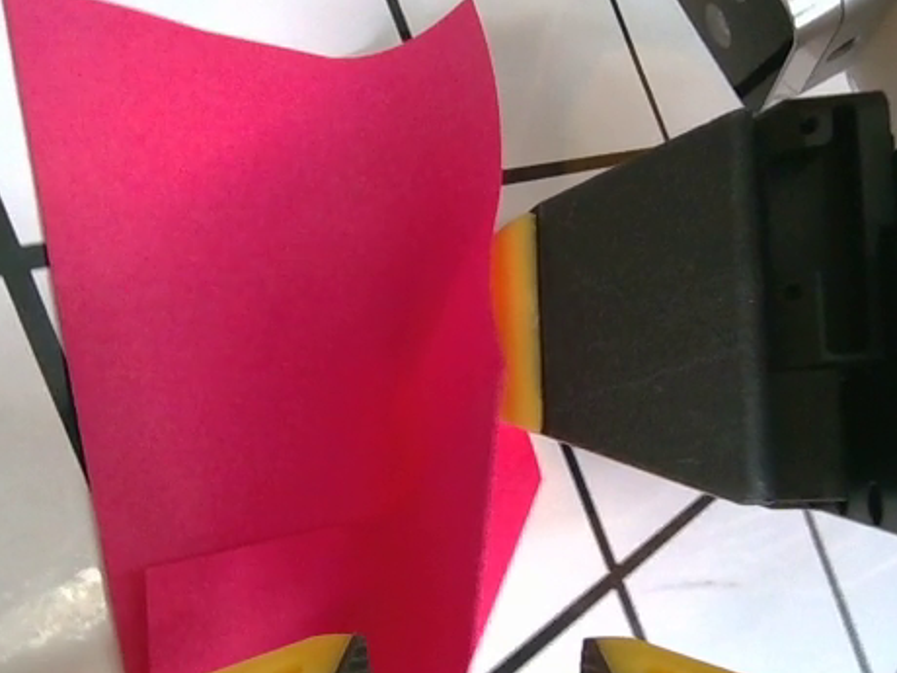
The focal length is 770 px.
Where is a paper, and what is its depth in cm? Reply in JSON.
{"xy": [273, 309], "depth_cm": 14.0}
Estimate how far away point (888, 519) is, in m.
0.106
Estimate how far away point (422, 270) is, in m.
0.158
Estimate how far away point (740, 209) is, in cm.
11.2
